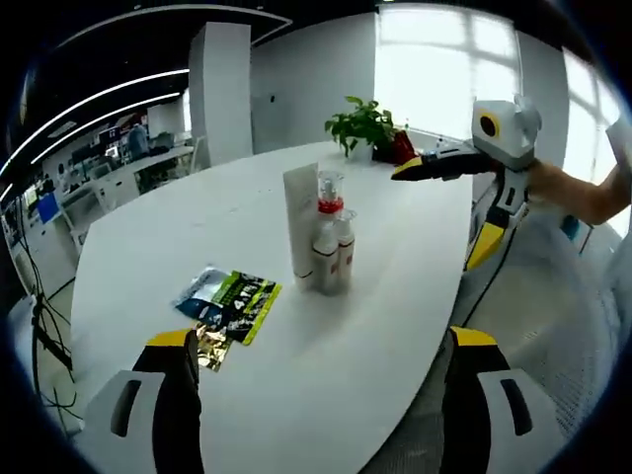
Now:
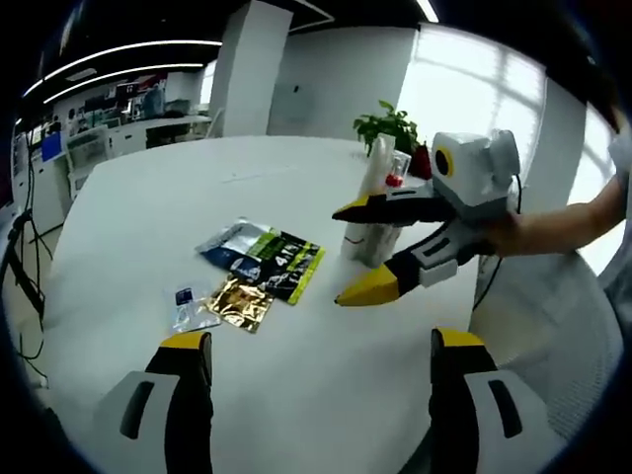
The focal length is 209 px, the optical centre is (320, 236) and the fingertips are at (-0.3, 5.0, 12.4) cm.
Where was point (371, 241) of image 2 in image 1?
[319, 272]
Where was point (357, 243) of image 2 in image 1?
[306, 276]
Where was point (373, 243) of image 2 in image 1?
[320, 274]
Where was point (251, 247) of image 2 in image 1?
[215, 295]
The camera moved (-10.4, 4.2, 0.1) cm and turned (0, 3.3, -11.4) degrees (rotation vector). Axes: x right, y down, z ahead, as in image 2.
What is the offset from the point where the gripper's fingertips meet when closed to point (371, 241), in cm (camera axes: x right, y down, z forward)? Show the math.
In image 1: (319, 272)
Lens distortion: small
Without the rotation = (319, 272) rotated by (0, -3.3, 11.4) degrees = (300, 270)
Parallax in x = 300 - 371 = -71 px
Pixels from centre = 300 - 320 = -20 px
Depth = (focal length * move right - pixels from centre * move ahead) / parallax = (209 * (-10.4) - (-20) * 0.1) / (-71) = (-2173.6 - (-2)) / (-71) = -2171.6 / (-71) = 30.6 cm
Right of the camera ≈ 7.7 cm
Down from the camera ≈ 0.7 cm
From the fingertips = (right, down, depth) - fingertips = (7.7, 0.7, 30.6) - (-0.3, 5.0, 12.4) = (8.0, -4.3, 18.2) cm
Would closing now pinch that exact spot? no
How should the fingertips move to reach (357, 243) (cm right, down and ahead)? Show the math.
In image 1: (306, 276)
Lens distortion: small
Without the rotation = (306, 276) rotated by (0, -3.3, 11.4) degrees = (286, 271)
Parallax in x = 286 - 357 = -71 px
Pixels from centre = 286 - 320 = -34 px
Depth = (focal length * move right - pixels from centre * move ahead) / parallax = (209 * (-10.4) - (-34) * 0.1) / (-71) = (-2173.6 - (-3.4)) / (-71) = -2170.2 / (-71) = 30.6 cm
Right of the camera ≈ 5.6 cm
Down from the camera ≈ 1.0 cm
From the fingertips = (right, down, depth) - fingertips = (5.6, 1.0, 30.6) - (-0.3, 5.0, 12.4) = (5.9, -4.0, 18.2) cm
Would closing now pinch that exact spot? no
